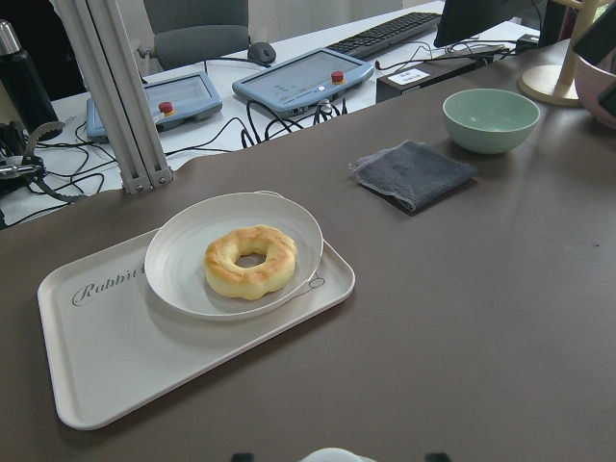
The surface at 408,21: how much farther than the surface at 289,145 (metres)? -> ~0.638 metres
How far from the surface at 155,375 is the surface at 289,145 (metres)? -> ~0.421 metres
Between the surface at 388,157 and the surface at 483,183, what's the distance (metres)? -> ~0.137 metres
Depth of the surface at 170,175 from the viewer (metres)? -> ~0.650 metres
The surface at 388,157 vs the surface at 155,375: how much deeper into the scene is the first (metres)? -> ~0.239 metres
Range to the surface at 559,334 (metres)? -> ~0.425 metres
what depth is the surface at 483,183 at
(Unit: metres) -> ~0.610 metres
